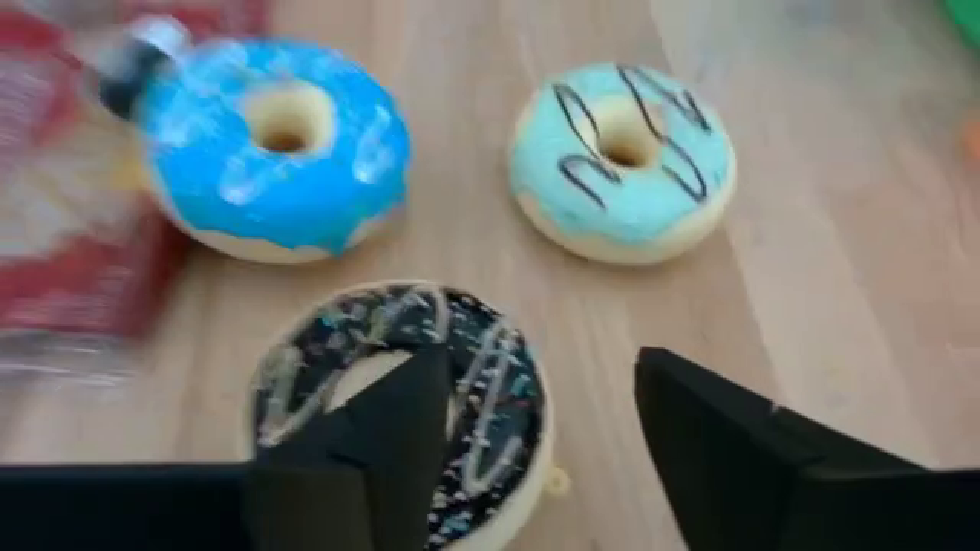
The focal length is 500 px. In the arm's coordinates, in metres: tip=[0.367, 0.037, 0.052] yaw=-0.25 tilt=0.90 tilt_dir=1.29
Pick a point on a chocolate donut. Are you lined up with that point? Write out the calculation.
Chocolate donut: pixel (499, 401)
Spot straight below the gripper: (529, 394)
Gap right in the image ≈ -0.008 m
Gap up in the image ≈ -0.002 m
Image right, in the arm's axes = (cos(yaw), sin(yaw)) = (cos(-0.25), sin(-0.25)) = (0.969, -0.247)
Image up, in the arm's axes = (-sin(yaw), cos(yaw)) = (0.247, 0.969)
Move = gap right * image right + gap up * image up = -0.008 * (0.969, -0.247) + (-0.002) * (0.247, 0.969) = (-0.008, 0.000) m
Goal = tip + move = (0.367, 0.037) + (-0.008, 0.000) = (0.359, 0.037) m
Length of the move = sqrt((-0.008)^2 + 0.000^2) = 0.008 m
Lined up (within 0.02 m)? 0.008 < 0.02, so yes
